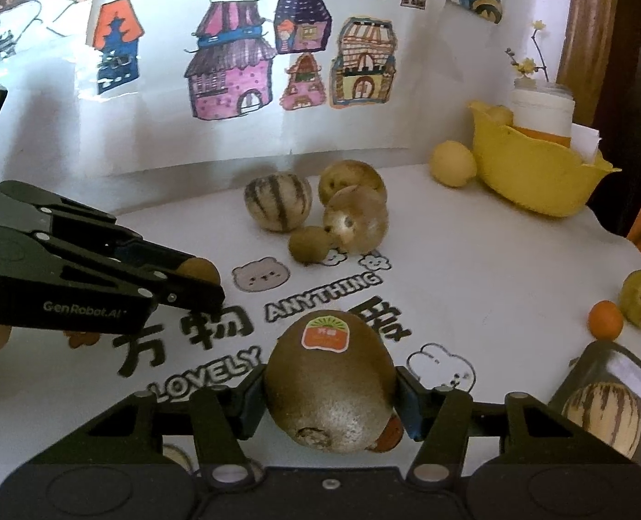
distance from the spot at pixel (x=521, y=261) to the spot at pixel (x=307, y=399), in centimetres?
26.2 cm
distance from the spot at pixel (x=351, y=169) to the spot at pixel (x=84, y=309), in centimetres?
22.1 cm
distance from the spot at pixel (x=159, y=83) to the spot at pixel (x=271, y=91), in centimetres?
10.1 cm
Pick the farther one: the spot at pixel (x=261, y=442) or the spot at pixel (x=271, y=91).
the spot at pixel (x=271, y=91)
